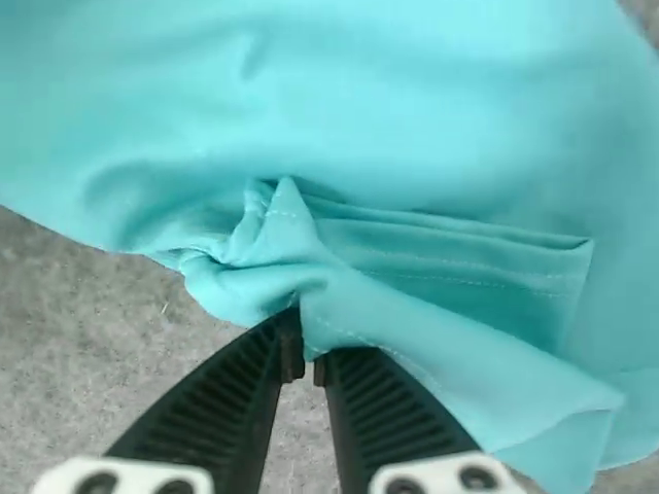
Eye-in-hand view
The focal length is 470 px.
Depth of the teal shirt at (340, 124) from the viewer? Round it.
About 13 centimetres.
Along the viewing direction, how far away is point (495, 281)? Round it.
Approximately 15 centimetres.
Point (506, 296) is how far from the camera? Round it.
I'd say 15 centimetres.
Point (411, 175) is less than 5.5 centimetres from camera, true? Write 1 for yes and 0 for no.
0
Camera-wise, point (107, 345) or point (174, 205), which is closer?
Pretty sure it's point (174, 205).
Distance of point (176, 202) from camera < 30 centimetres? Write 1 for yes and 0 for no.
1
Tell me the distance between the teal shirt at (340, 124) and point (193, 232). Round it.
The distance is about 5 centimetres.
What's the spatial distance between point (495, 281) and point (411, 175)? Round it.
Somewhere around 4 centimetres.
